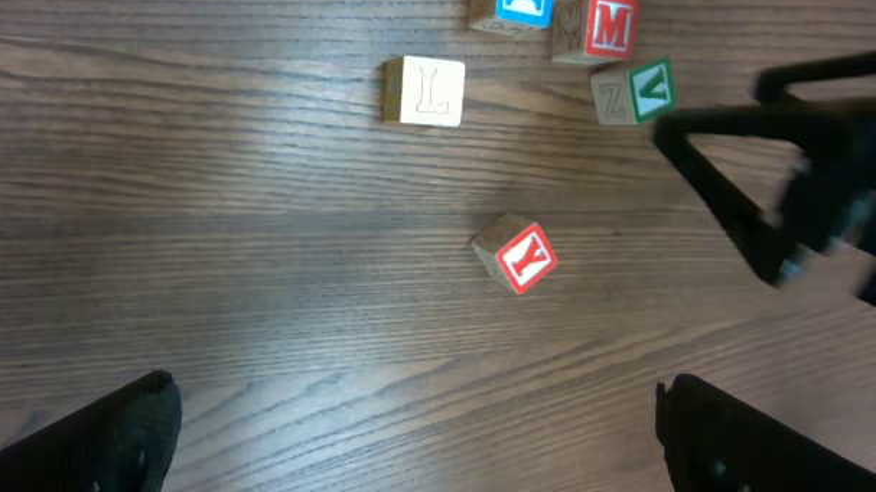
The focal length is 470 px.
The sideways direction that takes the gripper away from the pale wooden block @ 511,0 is left.
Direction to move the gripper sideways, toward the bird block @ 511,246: right.
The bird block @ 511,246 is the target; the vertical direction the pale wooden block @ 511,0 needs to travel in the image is down.
